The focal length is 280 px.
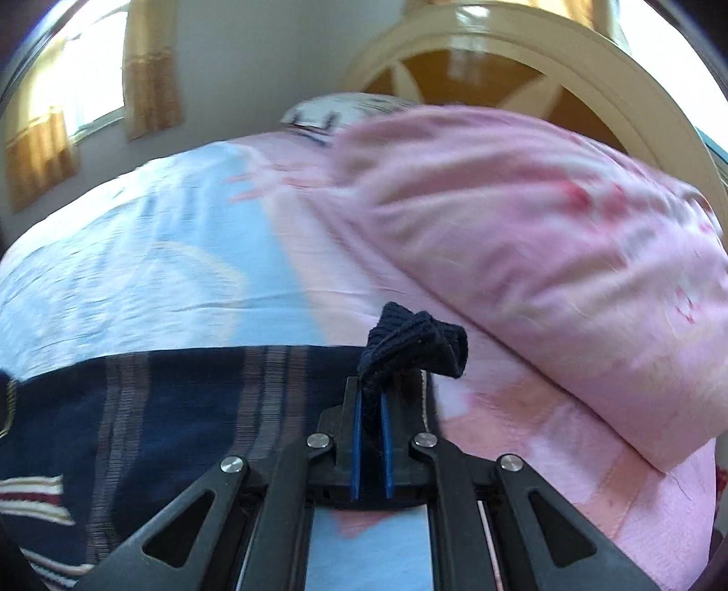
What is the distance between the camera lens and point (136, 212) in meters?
0.419

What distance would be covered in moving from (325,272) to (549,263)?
22.1cm

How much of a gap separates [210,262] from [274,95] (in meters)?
1.854

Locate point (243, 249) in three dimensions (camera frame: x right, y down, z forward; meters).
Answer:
(-0.155, -0.081, 0.325)

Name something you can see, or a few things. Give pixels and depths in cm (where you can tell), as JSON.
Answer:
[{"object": "cream headboard", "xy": [523, 59]}, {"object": "big pink pillow", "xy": [546, 254], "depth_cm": 18.1}]

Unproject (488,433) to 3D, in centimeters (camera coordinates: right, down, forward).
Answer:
(8.9, 8.7, 17.7)

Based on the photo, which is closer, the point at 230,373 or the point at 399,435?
the point at 399,435

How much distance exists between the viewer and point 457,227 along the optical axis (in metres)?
0.226

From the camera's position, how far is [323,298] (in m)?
0.276

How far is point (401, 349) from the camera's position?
10.8cm

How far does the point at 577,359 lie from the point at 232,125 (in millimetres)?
2087

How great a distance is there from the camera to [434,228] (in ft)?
0.786

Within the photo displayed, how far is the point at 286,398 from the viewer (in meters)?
0.189

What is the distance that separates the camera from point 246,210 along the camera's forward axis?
0.398m

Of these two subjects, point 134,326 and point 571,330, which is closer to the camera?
point 571,330

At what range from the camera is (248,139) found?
0.812m

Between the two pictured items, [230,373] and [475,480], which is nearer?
[475,480]

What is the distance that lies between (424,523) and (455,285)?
190 millimetres
